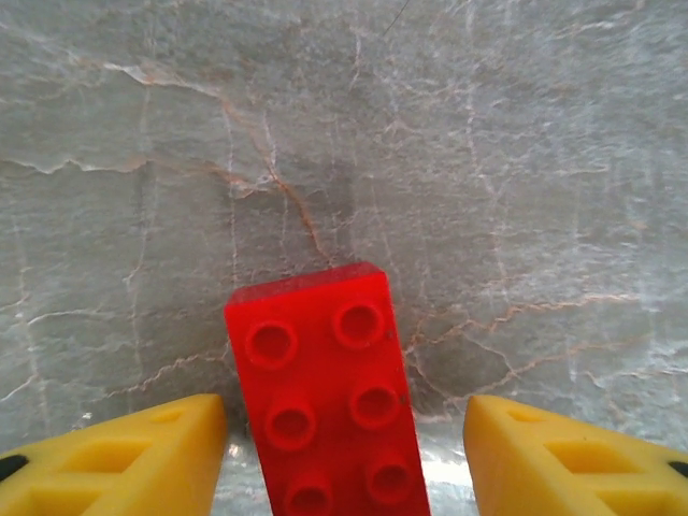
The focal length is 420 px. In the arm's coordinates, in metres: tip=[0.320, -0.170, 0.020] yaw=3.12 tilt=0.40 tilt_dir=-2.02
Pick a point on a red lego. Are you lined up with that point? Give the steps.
Red lego: pixel (323, 399)
Spot straight below the gripper: (344, 415)
Gap right in the picture ≈ -0.006 m
Gap up in the picture ≈ 0.009 m
Picture right, in the arm's axes = (cos(yaw), sin(yaw)) = (cos(3.12), sin(3.12)) = (-1.000, 0.022)
Picture up, in the arm's axes = (-sin(yaw), cos(yaw)) = (-0.022, -1.000)
Move = gap right × picture right + gap up × picture up = -0.006 × (-1.000, 0.022) + 0.009 × (-0.022, -1.000) = (0.006, -0.009) m
Target = tip + move = (0.320, -0.170) + (0.006, -0.009) = (0.326, -0.179) m
Distance to move = √(0.006² + (-0.009)²) = 0.011 m
Lined up (within 0.02 m)? 0.011 < 0.02, so yes
